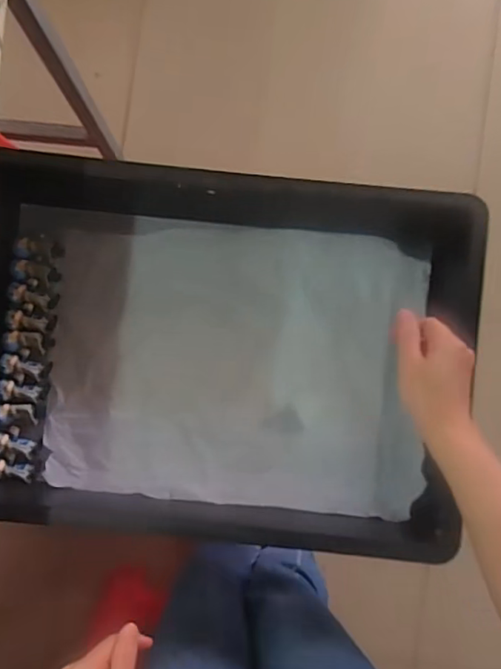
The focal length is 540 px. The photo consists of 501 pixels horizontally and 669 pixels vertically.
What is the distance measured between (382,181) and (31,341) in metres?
0.879

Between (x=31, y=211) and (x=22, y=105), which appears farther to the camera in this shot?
(x=22, y=105)

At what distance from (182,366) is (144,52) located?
0.930 metres

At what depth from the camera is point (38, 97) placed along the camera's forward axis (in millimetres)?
1105

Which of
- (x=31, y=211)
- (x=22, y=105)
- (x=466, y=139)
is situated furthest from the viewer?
(x=466, y=139)

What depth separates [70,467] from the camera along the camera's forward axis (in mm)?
685

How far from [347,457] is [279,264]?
0.266 m

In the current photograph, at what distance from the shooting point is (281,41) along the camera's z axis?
130.4 centimetres

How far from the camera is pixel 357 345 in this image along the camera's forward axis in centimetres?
73.2

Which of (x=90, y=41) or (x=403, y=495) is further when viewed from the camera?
(x=90, y=41)

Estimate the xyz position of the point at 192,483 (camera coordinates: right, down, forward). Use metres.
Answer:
(-0.073, 0.190, 0.672)

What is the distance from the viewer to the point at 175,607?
0.732 metres

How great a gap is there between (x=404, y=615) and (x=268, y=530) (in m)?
0.800

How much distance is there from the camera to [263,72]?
129.4 centimetres

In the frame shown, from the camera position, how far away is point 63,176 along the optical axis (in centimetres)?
73.2

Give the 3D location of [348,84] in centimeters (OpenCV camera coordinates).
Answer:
(22.0, -55.5, 127.1)

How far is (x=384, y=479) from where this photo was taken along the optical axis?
2.268 feet

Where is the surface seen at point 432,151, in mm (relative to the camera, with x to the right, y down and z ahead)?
(409, -406, 1264)

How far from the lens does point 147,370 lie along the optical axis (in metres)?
0.713

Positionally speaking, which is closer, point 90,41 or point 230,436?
point 230,436

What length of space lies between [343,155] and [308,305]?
2.142 ft

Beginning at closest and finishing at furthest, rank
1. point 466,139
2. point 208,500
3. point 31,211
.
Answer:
point 208,500 → point 31,211 → point 466,139

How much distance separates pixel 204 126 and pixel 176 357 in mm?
758
